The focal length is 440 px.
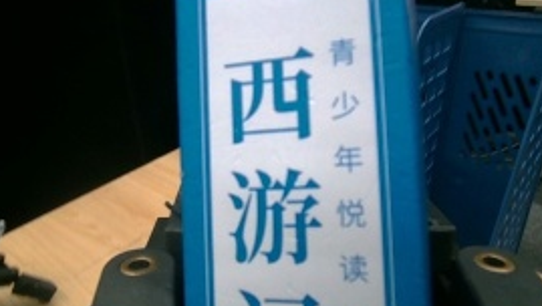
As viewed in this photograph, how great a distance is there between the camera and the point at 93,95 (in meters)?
1.391

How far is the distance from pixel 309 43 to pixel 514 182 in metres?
0.280

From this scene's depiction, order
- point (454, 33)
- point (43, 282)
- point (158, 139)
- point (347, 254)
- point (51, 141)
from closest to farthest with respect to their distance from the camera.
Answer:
1. point (347, 254)
2. point (454, 33)
3. point (43, 282)
4. point (51, 141)
5. point (158, 139)

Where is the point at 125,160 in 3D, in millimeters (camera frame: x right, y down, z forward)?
(-531, 26, 1578)

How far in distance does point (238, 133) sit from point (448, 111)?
1.233 ft

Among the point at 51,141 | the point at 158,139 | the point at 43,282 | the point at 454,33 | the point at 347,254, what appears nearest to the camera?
the point at 347,254

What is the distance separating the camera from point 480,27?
36.4cm

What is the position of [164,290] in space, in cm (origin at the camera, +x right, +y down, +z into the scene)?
(-1.7, 2.2, 6.8)

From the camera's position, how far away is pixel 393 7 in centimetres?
6.4

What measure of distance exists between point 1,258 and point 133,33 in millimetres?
1168

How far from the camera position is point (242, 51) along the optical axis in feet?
0.233

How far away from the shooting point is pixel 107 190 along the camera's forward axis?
66.9 centimetres

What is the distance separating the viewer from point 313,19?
0.221 feet

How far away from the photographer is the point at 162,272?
2.87 inches

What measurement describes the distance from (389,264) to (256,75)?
1.38 inches

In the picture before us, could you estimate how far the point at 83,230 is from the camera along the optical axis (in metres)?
0.578

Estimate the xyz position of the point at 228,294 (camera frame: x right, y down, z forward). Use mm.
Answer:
(-7, 23, 70)

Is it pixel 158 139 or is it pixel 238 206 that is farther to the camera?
pixel 158 139

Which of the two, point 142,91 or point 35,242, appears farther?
point 142,91

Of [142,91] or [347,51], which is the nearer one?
[347,51]

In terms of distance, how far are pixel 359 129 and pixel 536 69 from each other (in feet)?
1.150

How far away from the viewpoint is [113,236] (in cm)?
56.6

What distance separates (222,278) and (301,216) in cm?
1.7
